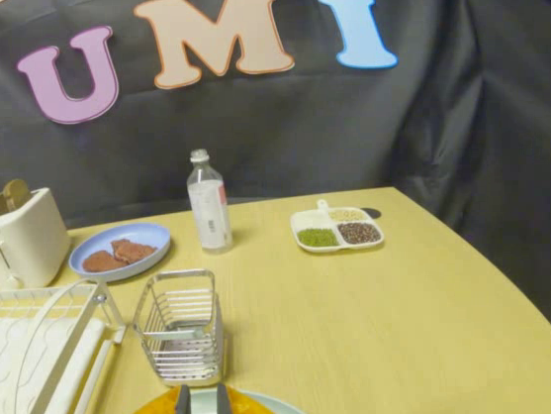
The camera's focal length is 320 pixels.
- Depth reading at point (0, 360)?
- 0.276 m
- distance camera point (137, 122)
- 0.807 m
- Of point (121, 270) and point (236, 382), which one is farther from the camera?
- Point (121, 270)
- I want the one farther from the camera, point (481, 260) or point (119, 383).
- Point (481, 260)
- What's the z-distance of point (7, 164) from the camera?
- 0.780 m
- If you measured straight from point (121, 270) to point (481, 260) with a ruler, what would you get?
- 0.626 m
- How far is point (236, 382) away from point (7, 164)?
- 1.026 m
